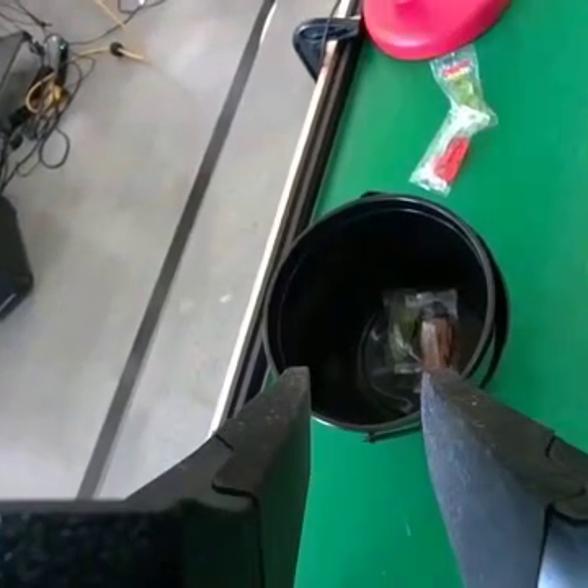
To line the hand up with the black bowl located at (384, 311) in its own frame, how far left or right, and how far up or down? Right 1.6 inches; down 3.7 inches
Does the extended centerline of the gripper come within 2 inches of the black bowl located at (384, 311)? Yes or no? No
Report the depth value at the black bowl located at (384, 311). 16.3 inches
